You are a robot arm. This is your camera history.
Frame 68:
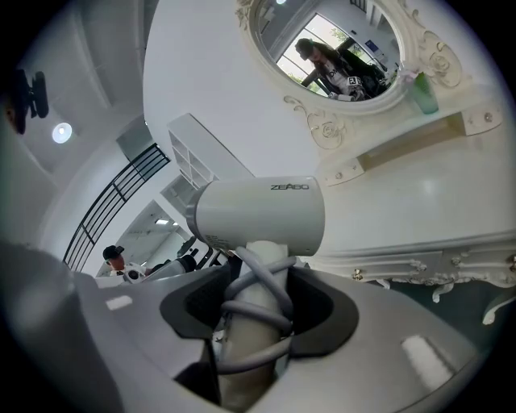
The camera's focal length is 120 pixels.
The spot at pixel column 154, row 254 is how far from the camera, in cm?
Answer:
434.0
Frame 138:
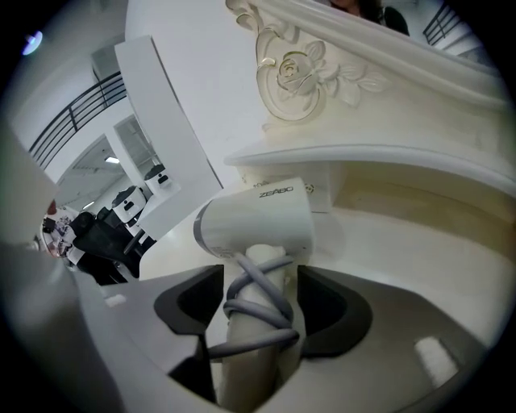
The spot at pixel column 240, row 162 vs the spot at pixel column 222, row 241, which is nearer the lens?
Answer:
spot at pixel column 222, row 241
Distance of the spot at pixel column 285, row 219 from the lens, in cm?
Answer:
9.8
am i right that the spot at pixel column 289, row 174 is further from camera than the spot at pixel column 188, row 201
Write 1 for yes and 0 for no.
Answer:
0
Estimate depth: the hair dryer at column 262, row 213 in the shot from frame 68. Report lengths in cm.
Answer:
9.5
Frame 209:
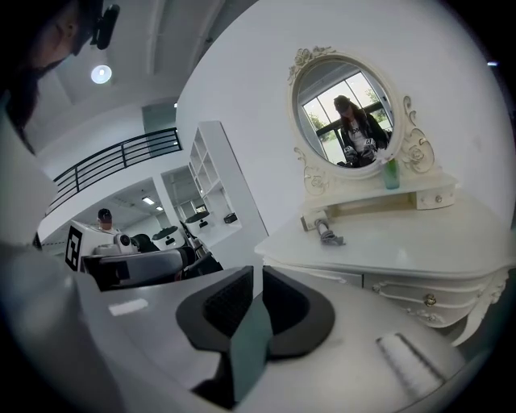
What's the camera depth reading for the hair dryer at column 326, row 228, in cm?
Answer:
42.9
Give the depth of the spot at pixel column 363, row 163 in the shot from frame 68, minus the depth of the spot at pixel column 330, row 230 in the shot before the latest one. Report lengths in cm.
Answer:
20.4
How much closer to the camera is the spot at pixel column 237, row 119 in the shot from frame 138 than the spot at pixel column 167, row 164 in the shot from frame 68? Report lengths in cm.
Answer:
228.1
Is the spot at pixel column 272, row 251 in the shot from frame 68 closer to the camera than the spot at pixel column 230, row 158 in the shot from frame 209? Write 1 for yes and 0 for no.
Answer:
1
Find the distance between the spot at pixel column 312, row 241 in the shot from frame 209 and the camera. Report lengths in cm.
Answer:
44.8
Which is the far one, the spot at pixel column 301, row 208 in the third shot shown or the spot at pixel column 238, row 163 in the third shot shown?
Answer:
spot at pixel column 238, row 163 in the third shot shown
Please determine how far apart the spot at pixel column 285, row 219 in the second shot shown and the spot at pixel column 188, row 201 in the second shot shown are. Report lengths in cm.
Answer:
82.2
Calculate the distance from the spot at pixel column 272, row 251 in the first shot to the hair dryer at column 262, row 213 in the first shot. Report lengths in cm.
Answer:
3.2
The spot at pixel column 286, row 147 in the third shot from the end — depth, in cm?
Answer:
60.6
